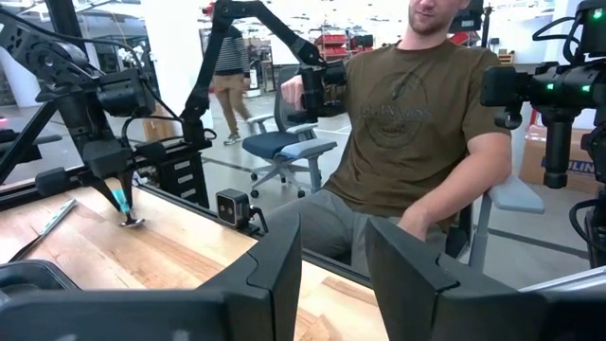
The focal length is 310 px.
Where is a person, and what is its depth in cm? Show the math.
Pixel: (416, 133)
Edge pixels: (347, 104), (504, 180)
Size in pixels = sqrt((504 - 347)^2 + (180 - 104)^2) = 174 px
True size ≈ 37.1 cm
Distance = focal length * true size / size in pixels = 310 * 37.1 / 174 = 66.1 cm
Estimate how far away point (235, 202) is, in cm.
45.3
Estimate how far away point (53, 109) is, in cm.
60.3
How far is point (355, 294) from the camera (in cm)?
32.6
